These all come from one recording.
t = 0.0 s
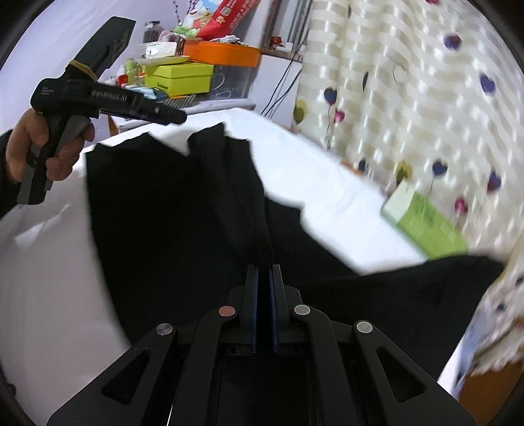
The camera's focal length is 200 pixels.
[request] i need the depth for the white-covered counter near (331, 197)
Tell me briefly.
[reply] Close to 12.4 inches.
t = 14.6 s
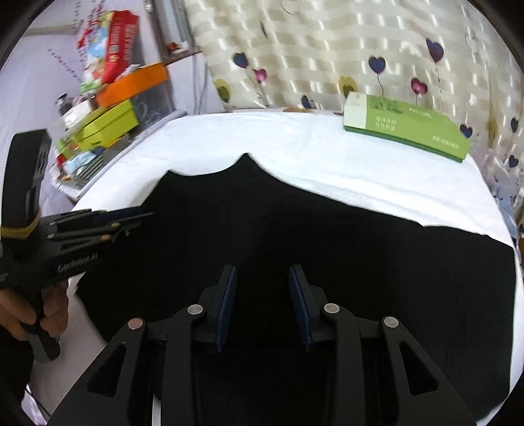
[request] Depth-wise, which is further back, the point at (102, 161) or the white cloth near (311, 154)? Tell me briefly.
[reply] That's the point at (102, 161).
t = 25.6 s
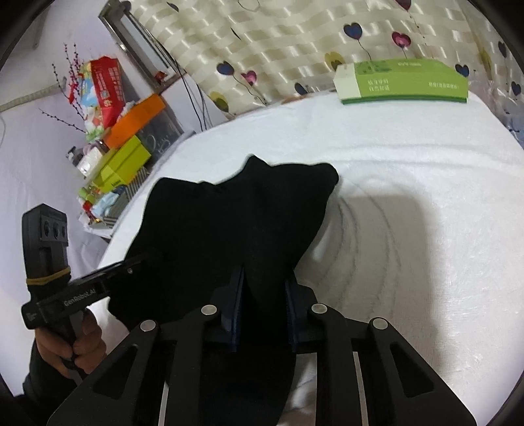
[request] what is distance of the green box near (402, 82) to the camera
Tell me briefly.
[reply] Approximately 7.4 inches.
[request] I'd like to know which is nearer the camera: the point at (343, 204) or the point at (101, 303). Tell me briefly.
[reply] Pretty sure it's the point at (343, 204).
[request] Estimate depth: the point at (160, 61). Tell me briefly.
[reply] I'd say 20.3 inches.
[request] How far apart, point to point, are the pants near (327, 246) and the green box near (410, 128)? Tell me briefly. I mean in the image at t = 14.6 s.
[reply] Straight line: 10.3 inches.
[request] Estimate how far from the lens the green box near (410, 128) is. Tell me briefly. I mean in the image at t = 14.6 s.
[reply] I'd estimate 9.0 inches.
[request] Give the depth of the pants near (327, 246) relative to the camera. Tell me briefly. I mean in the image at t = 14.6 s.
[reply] 5.6 inches, roughly.
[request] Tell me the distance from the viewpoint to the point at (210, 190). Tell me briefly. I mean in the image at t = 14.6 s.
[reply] Approximately 8.3 inches.
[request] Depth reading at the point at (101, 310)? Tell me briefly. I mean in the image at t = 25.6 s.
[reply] 9.3 inches, roughly.
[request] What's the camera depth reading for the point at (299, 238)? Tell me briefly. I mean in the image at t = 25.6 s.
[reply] The point at (299, 238) sits about 5.2 inches away.
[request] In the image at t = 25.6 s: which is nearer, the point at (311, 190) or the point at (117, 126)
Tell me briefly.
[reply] That would be the point at (311, 190).
